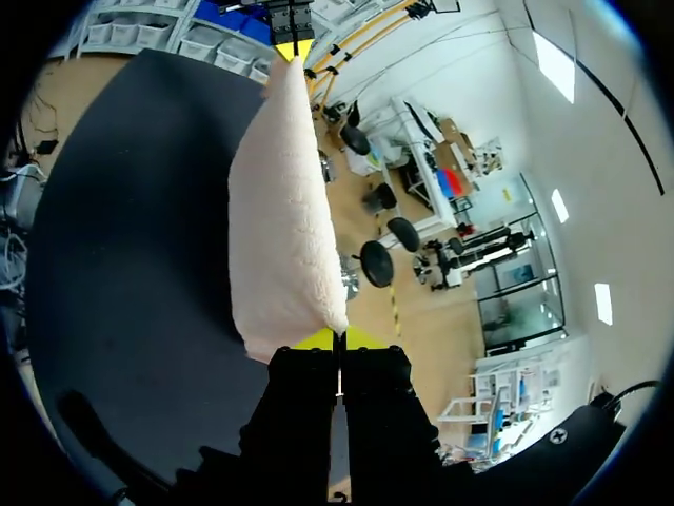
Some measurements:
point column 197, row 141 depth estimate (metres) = 0.4
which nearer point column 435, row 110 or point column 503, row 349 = point column 435, row 110
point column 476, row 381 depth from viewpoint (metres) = 2.8
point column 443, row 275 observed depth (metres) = 2.6
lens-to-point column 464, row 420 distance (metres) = 1.7
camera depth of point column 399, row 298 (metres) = 2.1
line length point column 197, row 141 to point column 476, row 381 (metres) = 4.4
